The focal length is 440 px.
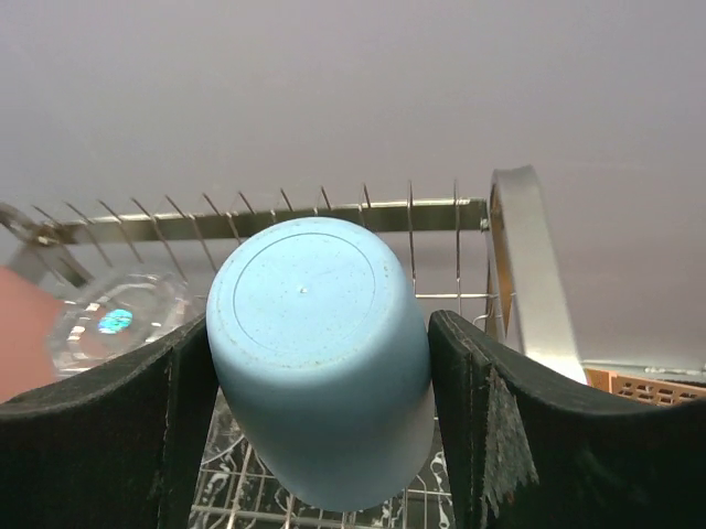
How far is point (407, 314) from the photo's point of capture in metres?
0.114

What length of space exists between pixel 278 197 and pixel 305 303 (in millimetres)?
365

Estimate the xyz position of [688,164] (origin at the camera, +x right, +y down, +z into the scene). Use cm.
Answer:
(28.2, -8.8, 36.1)

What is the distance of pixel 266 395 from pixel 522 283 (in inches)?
4.86

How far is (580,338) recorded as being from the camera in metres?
0.558

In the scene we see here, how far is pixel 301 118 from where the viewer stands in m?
0.388

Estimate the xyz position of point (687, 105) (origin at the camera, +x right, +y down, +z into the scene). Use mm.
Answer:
(254, -124, 326)

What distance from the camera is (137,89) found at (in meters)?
0.392

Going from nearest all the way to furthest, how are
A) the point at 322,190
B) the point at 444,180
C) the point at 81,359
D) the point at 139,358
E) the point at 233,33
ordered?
1. the point at 139,358
2. the point at 81,359
3. the point at 233,33
4. the point at 444,180
5. the point at 322,190

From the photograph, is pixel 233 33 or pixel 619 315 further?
pixel 619 315

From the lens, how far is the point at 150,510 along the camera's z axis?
0.089m

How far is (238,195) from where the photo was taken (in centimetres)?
46.7

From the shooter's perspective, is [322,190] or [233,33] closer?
[233,33]

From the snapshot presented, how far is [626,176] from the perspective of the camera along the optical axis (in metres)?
0.380

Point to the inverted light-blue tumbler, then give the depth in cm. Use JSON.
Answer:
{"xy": [310, 281], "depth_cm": 11.7}

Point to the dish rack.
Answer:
(277, 216)

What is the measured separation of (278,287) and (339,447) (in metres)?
0.046

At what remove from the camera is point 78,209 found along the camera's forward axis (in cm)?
52.6

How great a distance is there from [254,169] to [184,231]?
0.123 m
